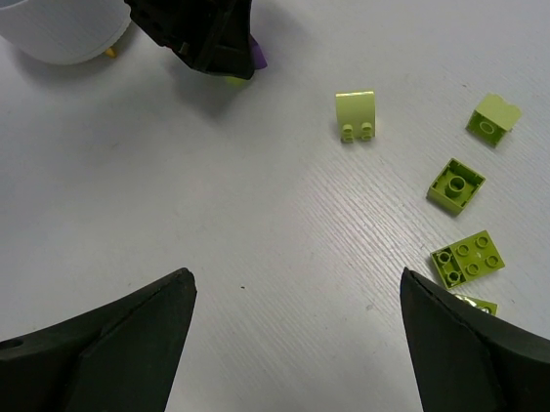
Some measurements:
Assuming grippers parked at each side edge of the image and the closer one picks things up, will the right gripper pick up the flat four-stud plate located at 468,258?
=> Yes
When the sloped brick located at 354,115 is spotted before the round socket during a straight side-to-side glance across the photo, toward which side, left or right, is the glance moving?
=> Right
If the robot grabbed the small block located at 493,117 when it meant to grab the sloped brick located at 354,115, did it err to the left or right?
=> Right
